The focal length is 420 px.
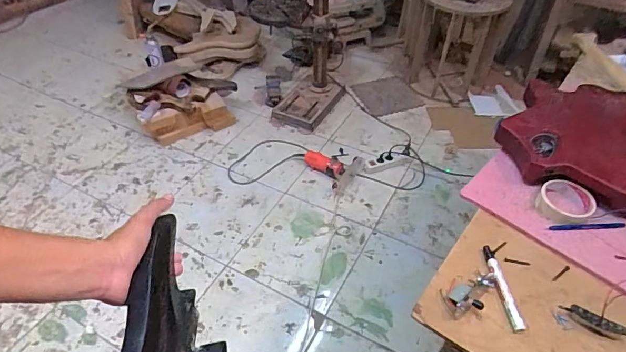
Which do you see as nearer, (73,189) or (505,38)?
(73,189)

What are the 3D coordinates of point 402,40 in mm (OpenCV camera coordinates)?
(504, -765, 2351)

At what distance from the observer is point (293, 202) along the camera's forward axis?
1681mm

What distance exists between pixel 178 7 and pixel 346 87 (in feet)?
3.57

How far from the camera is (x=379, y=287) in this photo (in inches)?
56.07

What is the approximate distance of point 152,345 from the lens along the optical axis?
429 mm

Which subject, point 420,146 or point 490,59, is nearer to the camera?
point 420,146

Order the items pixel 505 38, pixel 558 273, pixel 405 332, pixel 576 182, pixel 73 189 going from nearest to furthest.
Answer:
pixel 558 273 < pixel 576 182 < pixel 405 332 < pixel 73 189 < pixel 505 38

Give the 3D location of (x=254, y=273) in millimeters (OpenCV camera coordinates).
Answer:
(-206, 340, 1474)

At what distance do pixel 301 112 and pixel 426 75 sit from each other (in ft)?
2.71

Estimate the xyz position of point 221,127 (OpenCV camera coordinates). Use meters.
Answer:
(-0.430, -0.230, 1.971)

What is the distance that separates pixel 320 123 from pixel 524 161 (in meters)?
1.28

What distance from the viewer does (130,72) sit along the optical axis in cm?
227.8

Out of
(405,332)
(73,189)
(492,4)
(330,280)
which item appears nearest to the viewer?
(405,332)

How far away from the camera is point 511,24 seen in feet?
8.06

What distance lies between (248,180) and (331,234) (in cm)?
45.3

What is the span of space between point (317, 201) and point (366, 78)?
93.0cm

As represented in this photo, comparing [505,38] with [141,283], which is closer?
[141,283]

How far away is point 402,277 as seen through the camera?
1.44 m

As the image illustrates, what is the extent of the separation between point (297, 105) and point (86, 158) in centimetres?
97.0

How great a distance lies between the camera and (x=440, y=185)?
1.74 m

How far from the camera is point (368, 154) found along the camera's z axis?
1.85 metres

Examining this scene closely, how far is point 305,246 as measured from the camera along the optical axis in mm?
1543
